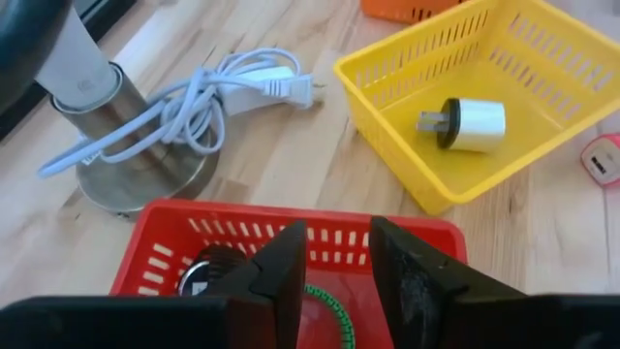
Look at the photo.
(1) Should a rope on the red slotted plastic basket @ x=166, y=253 be pulled leftwards to centre it in the frame?
Solution: no
(2) Would pushing the white cylindrical plug adapter @ x=472, y=124 toward the gripper mean moving it leftward in the camera's view?
Solution: yes
(3) In a list sorted by increasing x-coordinate, would an object exactly at the image centre come before or after the white cylindrical plug adapter @ x=472, y=124?
Solution: before
